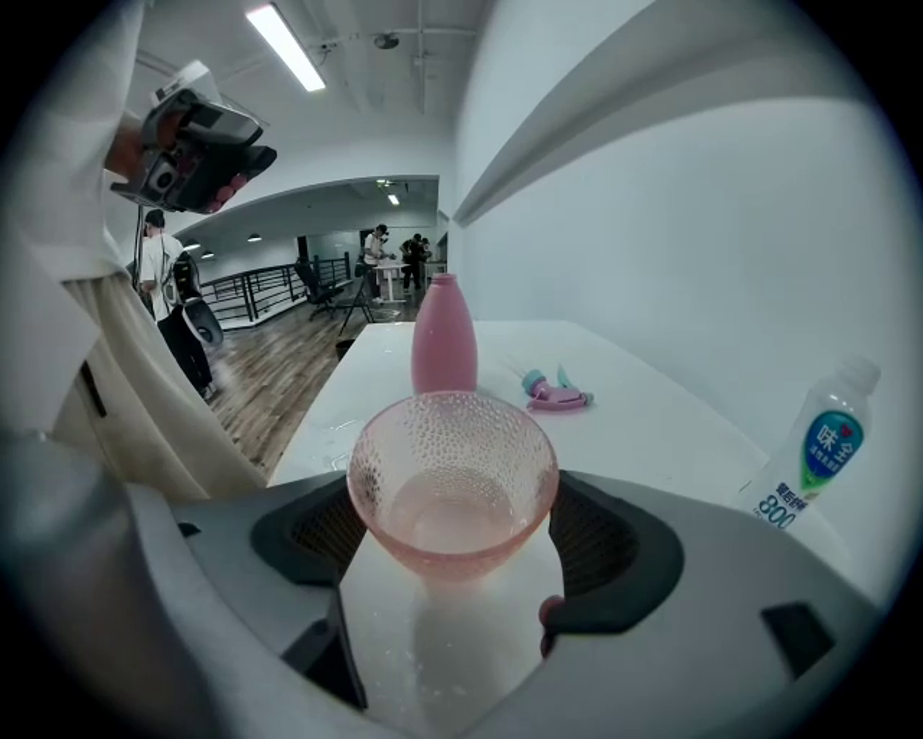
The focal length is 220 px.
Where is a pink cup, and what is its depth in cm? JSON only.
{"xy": [452, 484], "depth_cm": 10.4}
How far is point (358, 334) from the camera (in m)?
2.744
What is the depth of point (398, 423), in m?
0.093
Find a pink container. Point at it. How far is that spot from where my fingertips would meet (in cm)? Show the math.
Where the fingertips would meet: pixel (445, 470), depth ≈ 10.7 cm
Pink container: pixel (443, 337), depth ≈ 22.6 cm
Ahead = object depth - fingertip depth = 22.6 - 10.7 = 11.9 cm
Right of the fingertips ≈ -0.9 cm
Down from the fingertips ≈ -8.4 cm
Total distance = sqrt(ahead^2 + right^2 + down^2) = sqrt(11.9^2 + (-0.9)^2 + (-8.4)^2) = 14.6 cm
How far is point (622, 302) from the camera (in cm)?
47.1
